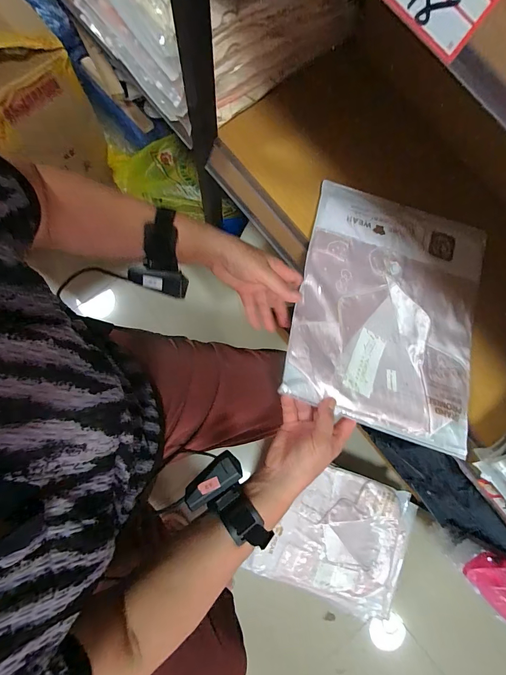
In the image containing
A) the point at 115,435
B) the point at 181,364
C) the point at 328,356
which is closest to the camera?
the point at 115,435

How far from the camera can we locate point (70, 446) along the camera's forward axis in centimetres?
23.0

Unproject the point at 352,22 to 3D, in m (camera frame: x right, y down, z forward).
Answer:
(0.154, -0.484, 0.532)

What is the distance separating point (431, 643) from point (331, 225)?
167.4cm

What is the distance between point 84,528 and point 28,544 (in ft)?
0.145

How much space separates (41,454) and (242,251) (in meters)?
0.286

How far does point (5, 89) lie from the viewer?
66.5cm

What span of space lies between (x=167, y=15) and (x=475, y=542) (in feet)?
3.434

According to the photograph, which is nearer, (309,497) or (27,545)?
(27,545)

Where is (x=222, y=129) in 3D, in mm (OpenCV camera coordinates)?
(-48, -327, 533)

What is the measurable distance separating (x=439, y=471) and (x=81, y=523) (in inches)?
24.04

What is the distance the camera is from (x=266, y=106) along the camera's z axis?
1.832ft

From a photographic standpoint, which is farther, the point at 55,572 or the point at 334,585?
the point at 334,585

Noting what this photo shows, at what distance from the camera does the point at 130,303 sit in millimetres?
970

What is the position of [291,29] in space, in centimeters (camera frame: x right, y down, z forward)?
(5.7, -44.4, 49.9)

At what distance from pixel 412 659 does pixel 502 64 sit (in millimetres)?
1462

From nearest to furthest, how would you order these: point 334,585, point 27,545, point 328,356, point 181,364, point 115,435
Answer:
point 27,545 < point 115,435 < point 328,356 < point 181,364 < point 334,585

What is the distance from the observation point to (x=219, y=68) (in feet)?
1.544

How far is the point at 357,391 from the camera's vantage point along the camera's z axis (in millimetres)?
401

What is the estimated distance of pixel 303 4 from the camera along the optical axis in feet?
1.575

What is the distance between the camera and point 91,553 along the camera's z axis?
0.232 m

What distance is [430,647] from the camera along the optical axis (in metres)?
1.210

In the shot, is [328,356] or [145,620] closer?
[145,620]
